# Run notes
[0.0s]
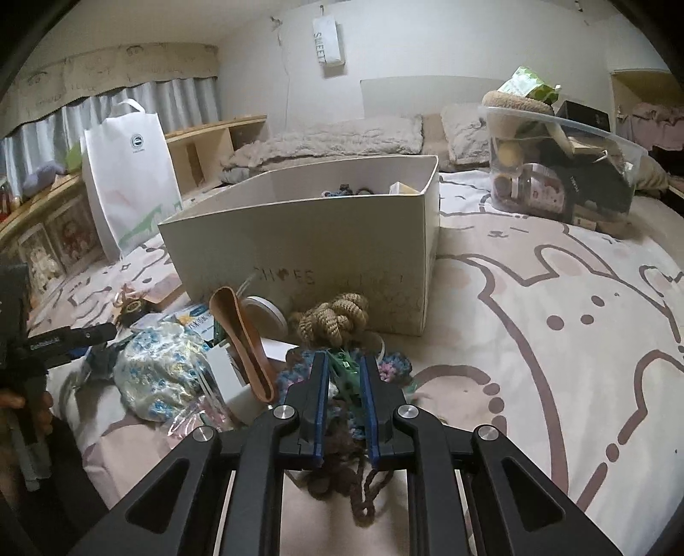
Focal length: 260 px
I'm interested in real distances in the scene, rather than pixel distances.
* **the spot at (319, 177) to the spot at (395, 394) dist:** 0.41 meters.
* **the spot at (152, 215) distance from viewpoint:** 0.56 meters.
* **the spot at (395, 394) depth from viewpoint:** 0.09 meters.
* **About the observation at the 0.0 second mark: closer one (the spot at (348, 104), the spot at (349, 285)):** The spot at (349, 285).
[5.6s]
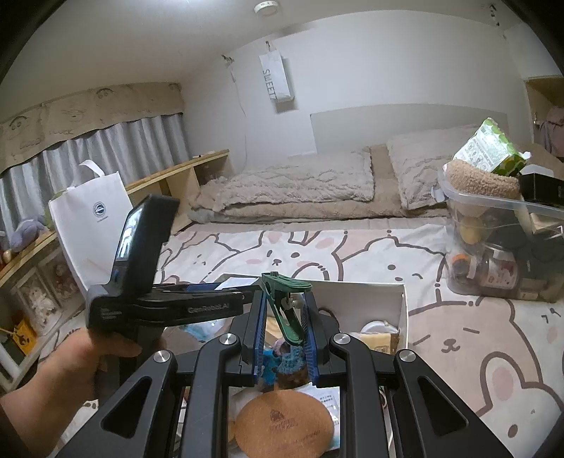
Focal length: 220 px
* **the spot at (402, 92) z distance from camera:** 0.76 meters.
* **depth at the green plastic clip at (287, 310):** 0.11 meters.
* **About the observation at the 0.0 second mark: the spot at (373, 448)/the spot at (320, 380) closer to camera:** The spot at (373, 448).
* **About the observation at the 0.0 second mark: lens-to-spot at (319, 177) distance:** 0.42 meters.
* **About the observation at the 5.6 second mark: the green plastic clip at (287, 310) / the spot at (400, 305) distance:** 0.22 meters.
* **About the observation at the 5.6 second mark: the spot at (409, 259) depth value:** 0.45 meters.
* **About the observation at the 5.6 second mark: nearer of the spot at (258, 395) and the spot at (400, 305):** The spot at (258, 395).
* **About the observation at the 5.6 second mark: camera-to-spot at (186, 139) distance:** 1.34 meters.
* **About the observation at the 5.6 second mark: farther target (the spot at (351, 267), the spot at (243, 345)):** The spot at (351, 267).
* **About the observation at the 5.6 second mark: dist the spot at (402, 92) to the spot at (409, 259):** 0.88 meters.
